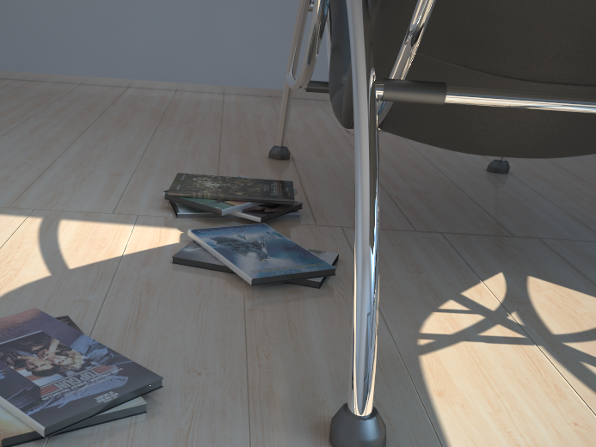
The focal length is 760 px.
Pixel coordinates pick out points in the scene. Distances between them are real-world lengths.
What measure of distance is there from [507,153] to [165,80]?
2.76 meters

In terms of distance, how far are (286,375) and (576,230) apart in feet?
3.93

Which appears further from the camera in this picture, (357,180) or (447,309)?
(447,309)

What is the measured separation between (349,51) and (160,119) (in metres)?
1.64

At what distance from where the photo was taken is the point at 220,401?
3.42ft

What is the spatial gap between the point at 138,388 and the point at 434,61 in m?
0.74

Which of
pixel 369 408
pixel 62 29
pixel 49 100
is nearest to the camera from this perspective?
pixel 369 408

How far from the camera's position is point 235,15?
3953 mm

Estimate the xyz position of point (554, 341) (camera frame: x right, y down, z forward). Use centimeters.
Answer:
(45, 21, 134)

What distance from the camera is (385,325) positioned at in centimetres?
134

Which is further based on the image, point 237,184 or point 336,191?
point 336,191

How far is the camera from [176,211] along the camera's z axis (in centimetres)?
187

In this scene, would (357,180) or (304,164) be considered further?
(304,164)

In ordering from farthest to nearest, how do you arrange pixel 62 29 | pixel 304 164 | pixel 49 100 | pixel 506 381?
pixel 62 29, pixel 49 100, pixel 304 164, pixel 506 381

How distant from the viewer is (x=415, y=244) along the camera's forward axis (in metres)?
1.81

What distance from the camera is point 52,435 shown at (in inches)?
36.3

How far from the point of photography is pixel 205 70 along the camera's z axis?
13.2 feet

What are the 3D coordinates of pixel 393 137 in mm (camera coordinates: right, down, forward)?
(391, -350, 3178)

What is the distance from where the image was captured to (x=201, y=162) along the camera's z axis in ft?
8.04

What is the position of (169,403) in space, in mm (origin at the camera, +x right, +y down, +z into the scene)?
(-175, 246, 1022)

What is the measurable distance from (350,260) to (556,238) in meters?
0.62

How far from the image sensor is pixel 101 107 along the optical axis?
334 cm

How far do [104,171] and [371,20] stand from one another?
1.22 m
